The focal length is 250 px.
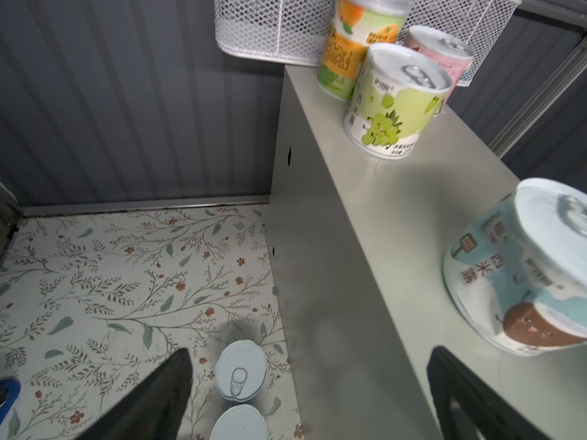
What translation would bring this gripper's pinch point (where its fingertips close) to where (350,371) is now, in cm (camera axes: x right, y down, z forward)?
(4.0, 6.2, 10.1)

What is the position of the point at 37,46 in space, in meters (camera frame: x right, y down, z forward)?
(-0.346, -0.221, 0.362)

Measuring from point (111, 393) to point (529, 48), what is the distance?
0.977 metres

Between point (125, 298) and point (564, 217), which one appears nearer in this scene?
point (564, 217)

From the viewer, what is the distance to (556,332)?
11.0cm

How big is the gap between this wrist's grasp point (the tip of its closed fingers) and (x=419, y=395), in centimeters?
7.1

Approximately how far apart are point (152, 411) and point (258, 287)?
1.434 feet

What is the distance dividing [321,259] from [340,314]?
0.052 metres

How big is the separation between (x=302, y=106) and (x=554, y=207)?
8.24 inches

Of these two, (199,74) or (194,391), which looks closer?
(194,391)

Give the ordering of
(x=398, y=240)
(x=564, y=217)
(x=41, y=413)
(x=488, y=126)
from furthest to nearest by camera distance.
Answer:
1. (x=488, y=126)
2. (x=41, y=413)
3. (x=398, y=240)
4. (x=564, y=217)

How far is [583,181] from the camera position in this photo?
1.751 ft

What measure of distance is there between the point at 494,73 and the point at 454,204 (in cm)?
53.9

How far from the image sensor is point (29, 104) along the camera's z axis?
1.355 feet

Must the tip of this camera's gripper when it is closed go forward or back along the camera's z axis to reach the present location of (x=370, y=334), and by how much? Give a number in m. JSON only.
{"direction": "forward", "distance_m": 0.067}

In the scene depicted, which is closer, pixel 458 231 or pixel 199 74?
pixel 458 231

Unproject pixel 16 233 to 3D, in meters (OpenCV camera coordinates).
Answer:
(-0.512, 0.022, 0.496)

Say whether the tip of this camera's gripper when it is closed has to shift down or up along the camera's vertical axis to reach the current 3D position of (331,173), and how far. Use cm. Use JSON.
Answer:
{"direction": "up", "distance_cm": 8.7}

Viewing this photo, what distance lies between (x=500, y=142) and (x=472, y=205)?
27.63 inches

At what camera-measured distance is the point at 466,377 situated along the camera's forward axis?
0.072 metres

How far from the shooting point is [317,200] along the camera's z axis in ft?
0.766

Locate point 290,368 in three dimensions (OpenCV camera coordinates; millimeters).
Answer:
(-4, 240, 428)

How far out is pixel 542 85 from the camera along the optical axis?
580 millimetres

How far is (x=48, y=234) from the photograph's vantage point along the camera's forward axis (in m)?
0.503

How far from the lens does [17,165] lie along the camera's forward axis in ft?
1.586

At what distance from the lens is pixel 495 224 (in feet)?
0.423

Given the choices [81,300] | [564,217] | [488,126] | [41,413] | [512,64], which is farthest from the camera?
[488,126]
